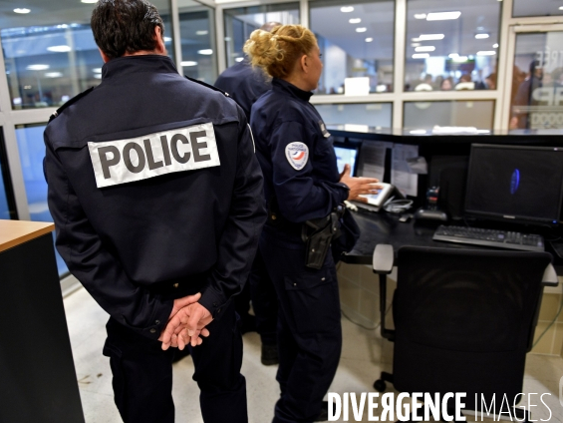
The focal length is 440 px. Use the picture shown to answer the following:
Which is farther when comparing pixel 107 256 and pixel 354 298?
pixel 354 298

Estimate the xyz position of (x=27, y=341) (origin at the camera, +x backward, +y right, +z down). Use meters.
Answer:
(-1.34, -0.76, 0.39)

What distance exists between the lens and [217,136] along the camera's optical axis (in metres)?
1.11

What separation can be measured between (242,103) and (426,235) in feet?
3.55

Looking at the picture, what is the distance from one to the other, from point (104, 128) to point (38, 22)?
234cm

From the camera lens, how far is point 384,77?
16.1 ft

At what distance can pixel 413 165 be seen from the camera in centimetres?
217

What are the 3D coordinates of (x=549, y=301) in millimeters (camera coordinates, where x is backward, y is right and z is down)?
(-2025, 1235, 415)

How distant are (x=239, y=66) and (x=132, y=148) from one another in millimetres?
1377

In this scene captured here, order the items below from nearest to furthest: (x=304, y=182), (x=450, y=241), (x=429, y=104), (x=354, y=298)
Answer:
1. (x=304, y=182)
2. (x=450, y=241)
3. (x=354, y=298)
4. (x=429, y=104)

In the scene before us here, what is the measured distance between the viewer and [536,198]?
1.82 metres

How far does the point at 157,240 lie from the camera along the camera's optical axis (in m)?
1.07

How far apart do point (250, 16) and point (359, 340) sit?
415cm

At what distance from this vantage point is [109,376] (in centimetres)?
210

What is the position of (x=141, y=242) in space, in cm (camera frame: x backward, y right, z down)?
(-108, -34, 8)

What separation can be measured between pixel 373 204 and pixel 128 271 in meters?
1.36

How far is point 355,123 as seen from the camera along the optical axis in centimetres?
511

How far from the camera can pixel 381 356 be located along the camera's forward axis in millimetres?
2173

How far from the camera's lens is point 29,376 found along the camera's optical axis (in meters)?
1.35

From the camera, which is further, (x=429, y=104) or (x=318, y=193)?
(x=429, y=104)

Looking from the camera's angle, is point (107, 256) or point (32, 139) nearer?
point (107, 256)

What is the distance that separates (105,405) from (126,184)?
51.3 inches

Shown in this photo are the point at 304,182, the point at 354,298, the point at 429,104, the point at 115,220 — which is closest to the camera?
the point at 115,220
